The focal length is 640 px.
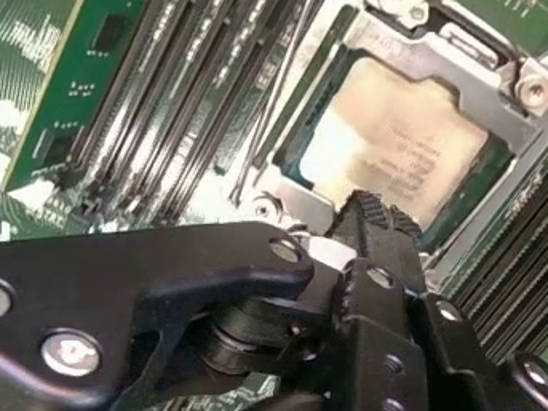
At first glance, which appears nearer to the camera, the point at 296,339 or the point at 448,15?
the point at 296,339

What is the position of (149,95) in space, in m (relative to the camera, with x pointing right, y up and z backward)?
(-0.034, 0.030, -0.185)

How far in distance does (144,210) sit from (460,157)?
0.310ft

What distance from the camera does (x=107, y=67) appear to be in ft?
0.577

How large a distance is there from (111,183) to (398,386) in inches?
5.14

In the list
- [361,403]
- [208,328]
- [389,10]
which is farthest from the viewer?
[389,10]

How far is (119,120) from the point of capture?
0.188 meters

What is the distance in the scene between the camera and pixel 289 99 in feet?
0.600

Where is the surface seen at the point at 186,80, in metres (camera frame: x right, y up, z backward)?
(-0.024, 0.034, -0.183)

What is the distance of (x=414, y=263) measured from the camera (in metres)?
0.141

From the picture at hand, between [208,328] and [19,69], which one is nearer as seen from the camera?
[208,328]

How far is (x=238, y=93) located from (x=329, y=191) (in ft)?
0.123

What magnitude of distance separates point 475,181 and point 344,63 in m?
0.051

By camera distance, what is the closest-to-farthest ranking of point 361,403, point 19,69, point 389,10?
point 361,403, point 389,10, point 19,69

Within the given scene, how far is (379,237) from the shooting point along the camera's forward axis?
14.3 cm

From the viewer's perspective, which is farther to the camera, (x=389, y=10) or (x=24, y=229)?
(x=24, y=229)

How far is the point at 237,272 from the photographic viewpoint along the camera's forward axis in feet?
0.331

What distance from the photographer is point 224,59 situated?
0.181 m

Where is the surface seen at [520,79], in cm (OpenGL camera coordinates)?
(6.7, 3.4, -17.1)

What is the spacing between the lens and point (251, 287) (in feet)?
0.339

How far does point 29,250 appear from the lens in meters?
0.082

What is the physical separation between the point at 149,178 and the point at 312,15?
67 mm

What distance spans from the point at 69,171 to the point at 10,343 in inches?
5.11
